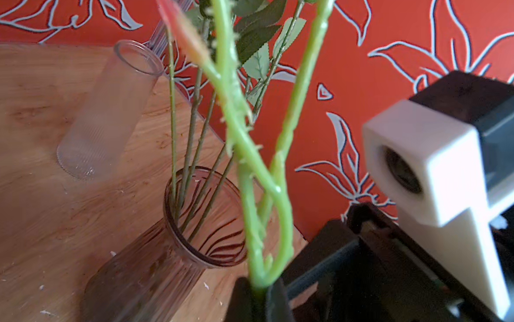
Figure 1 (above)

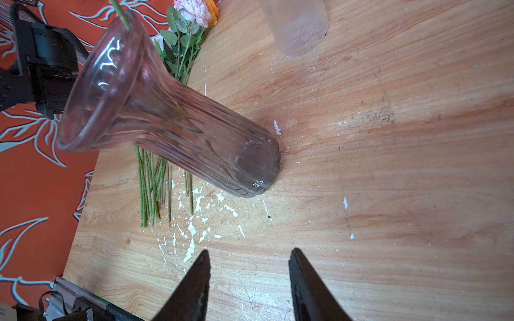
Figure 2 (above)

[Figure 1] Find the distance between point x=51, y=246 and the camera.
37.7cm
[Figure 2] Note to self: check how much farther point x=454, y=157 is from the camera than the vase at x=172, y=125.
3.2cm
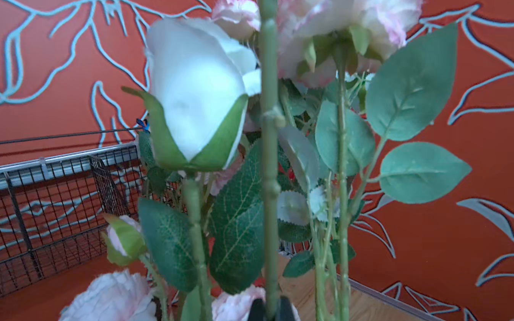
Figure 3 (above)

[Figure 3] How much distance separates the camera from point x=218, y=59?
9.6cm
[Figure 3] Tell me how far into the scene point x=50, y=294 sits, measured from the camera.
47.6cm
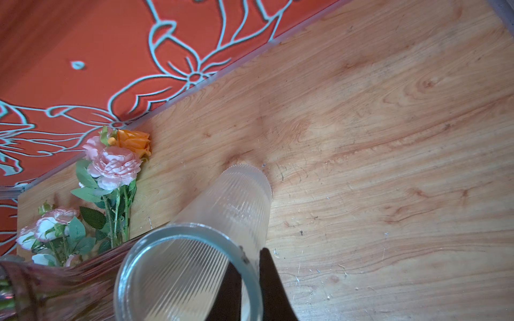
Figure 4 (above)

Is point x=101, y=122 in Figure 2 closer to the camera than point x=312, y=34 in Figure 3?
Yes
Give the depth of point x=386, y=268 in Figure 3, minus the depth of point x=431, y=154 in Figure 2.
46.4cm
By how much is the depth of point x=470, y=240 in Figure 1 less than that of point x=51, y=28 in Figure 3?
33.2cm
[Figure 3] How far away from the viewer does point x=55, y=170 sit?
43.7cm
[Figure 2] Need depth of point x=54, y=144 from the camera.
62.6cm
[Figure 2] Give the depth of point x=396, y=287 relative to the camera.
16.8cm
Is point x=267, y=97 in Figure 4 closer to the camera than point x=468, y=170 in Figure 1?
No
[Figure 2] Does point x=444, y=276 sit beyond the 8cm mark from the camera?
Yes
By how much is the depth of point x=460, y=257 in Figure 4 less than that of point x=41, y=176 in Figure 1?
22.3cm
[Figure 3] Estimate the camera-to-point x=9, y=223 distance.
42.7cm
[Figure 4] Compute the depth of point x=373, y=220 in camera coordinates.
22.3cm
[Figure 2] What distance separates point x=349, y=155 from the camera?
22.1cm
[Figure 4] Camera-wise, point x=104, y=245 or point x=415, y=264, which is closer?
Point x=415, y=264
